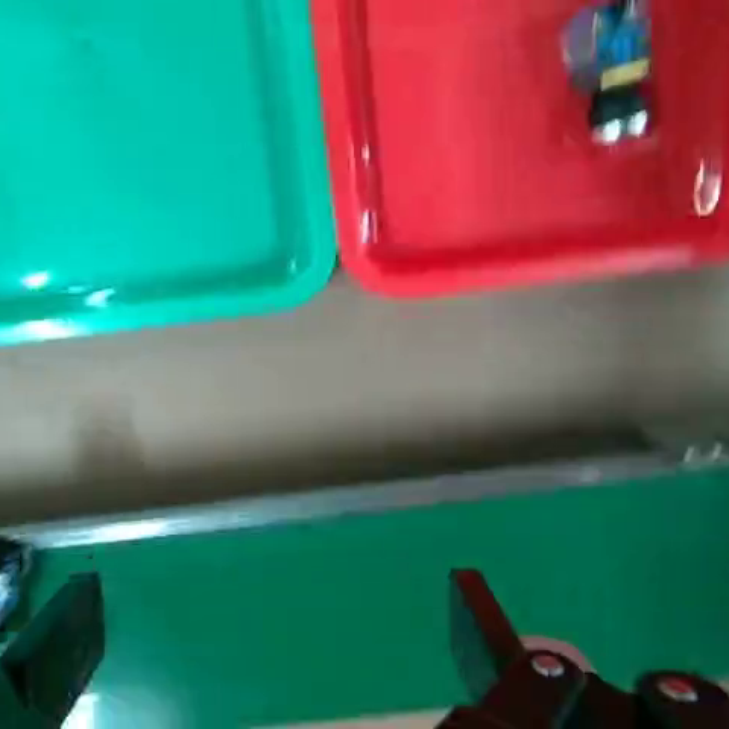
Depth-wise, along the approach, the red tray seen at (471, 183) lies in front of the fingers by 21 centimetres.
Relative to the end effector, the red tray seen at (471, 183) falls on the right.
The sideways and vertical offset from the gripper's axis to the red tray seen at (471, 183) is 10 centimetres right and 14 centimetres up.
